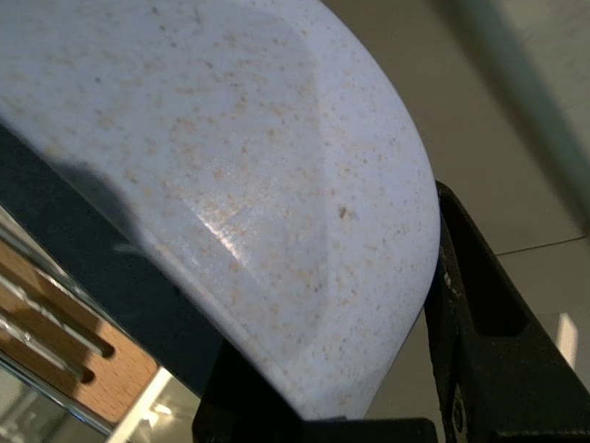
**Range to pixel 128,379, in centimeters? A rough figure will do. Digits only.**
33

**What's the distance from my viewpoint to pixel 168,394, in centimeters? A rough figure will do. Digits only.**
36

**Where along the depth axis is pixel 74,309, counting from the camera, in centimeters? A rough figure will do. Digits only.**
34

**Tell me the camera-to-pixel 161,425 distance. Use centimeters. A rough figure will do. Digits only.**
36

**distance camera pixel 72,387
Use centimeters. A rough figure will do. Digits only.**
32

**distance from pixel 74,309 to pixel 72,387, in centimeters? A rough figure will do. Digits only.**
5

